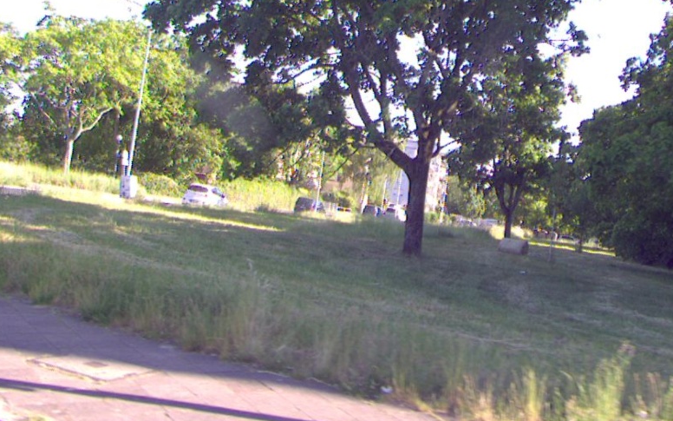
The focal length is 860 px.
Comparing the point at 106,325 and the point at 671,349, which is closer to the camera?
the point at 106,325

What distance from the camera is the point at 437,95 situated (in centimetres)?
2738

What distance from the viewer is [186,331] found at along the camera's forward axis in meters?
7.88

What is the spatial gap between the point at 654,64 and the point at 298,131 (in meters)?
22.6

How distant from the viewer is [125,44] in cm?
5936

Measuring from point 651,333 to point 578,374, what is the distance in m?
7.38

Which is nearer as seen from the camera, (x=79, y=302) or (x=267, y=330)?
(x=267, y=330)

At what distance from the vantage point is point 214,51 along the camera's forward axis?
2419 cm

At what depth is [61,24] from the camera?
69258mm

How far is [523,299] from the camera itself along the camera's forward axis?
1743 cm

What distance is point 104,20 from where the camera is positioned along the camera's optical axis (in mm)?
60184

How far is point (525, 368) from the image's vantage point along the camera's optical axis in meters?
7.85

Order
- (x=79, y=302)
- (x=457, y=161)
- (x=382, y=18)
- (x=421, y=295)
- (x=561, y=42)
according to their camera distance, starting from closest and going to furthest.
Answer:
1. (x=79, y=302)
2. (x=421, y=295)
3. (x=382, y=18)
4. (x=561, y=42)
5. (x=457, y=161)

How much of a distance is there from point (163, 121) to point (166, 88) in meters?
2.93

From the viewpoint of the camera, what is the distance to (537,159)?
50.0 metres

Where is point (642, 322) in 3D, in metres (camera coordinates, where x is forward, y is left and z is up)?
(16.03, -5.90, -2.08)

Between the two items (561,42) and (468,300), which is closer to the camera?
(468,300)

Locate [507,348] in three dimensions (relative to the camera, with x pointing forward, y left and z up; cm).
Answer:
(954, -195, -150)

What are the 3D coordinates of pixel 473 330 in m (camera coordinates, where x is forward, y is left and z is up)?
(10.45, -1.70, -1.43)

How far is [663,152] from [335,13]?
1237 centimetres

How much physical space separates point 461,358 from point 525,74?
16511 millimetres

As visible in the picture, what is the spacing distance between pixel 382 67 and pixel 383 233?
15794 mm

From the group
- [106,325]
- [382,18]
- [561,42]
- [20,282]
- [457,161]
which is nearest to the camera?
[106,325]
